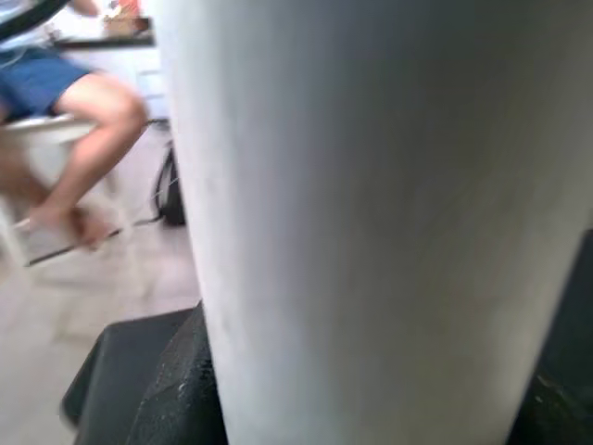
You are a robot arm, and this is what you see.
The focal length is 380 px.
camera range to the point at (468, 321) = 2 inches.
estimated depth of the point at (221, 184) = 2 inches.
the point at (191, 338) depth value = 3 inches.
